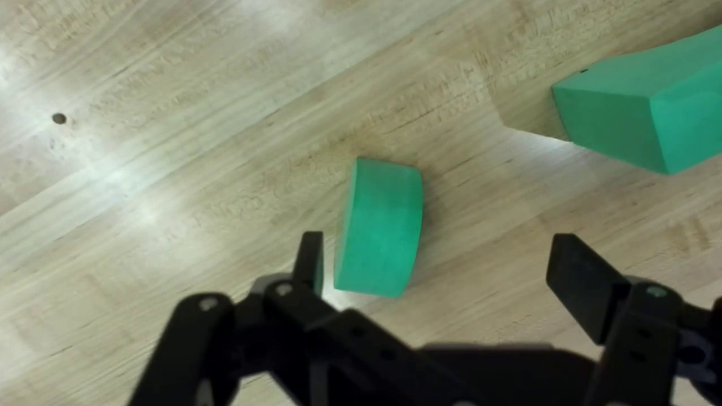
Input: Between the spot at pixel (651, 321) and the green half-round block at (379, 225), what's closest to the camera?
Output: the spot at pixel (651, 321)
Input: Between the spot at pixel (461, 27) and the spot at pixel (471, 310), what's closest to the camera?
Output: the spot at pixel (461, 27)
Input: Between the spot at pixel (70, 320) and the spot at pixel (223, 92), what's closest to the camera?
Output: the spot at pixel (223, 92)
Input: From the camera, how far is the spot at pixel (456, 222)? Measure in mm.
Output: 258 millimetres
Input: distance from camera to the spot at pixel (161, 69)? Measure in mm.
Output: 236 millimetres
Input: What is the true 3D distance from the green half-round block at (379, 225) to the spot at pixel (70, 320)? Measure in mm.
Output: 237 millimetres
